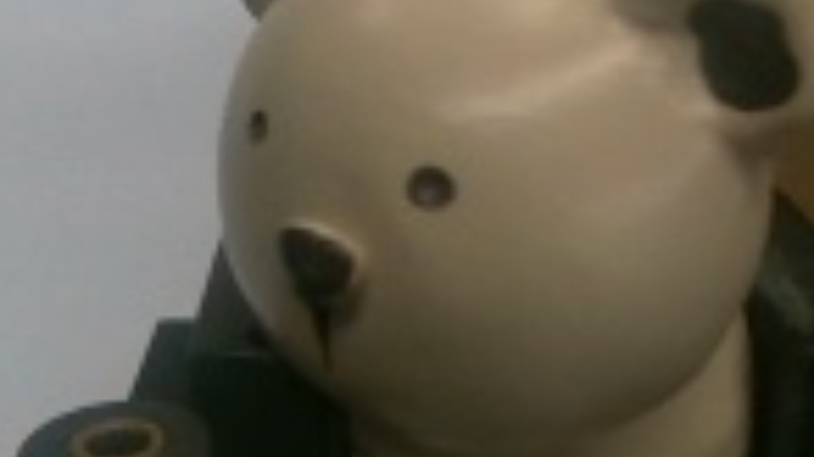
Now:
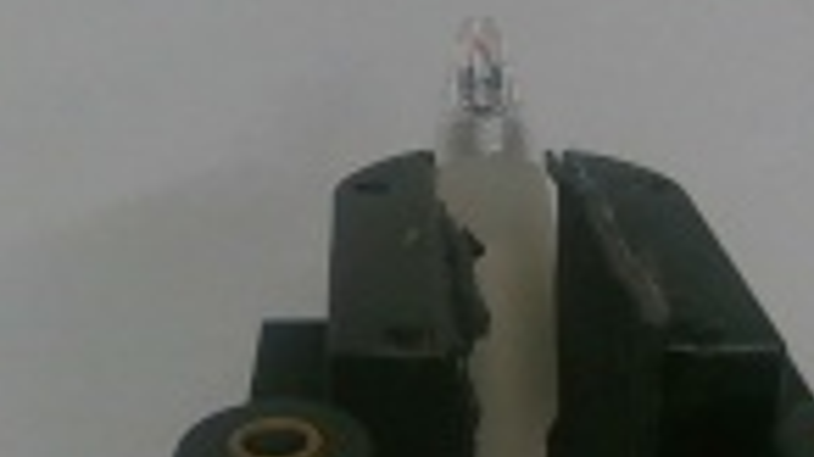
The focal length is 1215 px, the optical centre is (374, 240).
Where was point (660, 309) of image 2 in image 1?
on the gripper
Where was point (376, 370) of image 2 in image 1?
on the gripper
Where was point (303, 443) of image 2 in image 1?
on the gripper
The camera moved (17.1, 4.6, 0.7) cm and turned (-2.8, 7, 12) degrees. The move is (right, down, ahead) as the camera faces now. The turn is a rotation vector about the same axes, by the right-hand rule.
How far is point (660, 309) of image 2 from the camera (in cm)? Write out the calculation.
Match in image 1: it moves with the camera, so can't triangulate
Depth by eye ~ 8.2 cm
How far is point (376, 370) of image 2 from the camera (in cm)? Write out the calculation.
Match in image 1: it moves with the camera, so can't triangulate
Depth by eye ~ 8.0 cm
